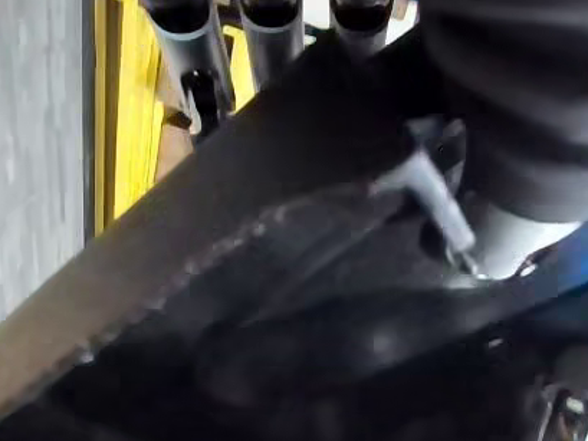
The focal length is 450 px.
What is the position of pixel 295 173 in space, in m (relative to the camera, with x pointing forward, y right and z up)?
(0.084, 0.000, 0.009)

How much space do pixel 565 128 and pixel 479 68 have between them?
0.046ft

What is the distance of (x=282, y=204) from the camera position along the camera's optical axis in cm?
8.2

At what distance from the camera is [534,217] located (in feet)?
0.265

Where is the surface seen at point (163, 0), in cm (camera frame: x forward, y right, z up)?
(11.7, -3.2, 5.5)

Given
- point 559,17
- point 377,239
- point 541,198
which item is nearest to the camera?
point 559,17

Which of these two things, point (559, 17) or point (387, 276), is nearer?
point (559, 17)

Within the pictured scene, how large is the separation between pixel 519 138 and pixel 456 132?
44 millimetres

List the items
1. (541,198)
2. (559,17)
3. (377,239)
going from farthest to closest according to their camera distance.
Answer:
1. (377,239)
2. (541,198)
3. (559,17)

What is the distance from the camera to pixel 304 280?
20.0 cm

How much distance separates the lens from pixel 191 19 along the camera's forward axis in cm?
12.6

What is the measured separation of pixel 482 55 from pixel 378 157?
2.2 centimetres

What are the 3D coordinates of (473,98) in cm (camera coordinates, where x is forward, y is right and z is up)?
(6.9, 2.8, 1.9)

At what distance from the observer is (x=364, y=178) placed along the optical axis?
0.244 ft

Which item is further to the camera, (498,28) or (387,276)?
(387,276)

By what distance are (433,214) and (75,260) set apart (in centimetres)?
9.6

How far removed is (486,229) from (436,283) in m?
0.116

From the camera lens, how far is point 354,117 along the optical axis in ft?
0.274

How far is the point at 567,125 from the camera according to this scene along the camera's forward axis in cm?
5.9

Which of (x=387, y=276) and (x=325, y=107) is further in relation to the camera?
(x=387, y=276)

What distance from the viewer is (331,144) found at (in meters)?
0.083

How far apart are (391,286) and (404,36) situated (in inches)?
5.21

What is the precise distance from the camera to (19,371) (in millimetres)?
115
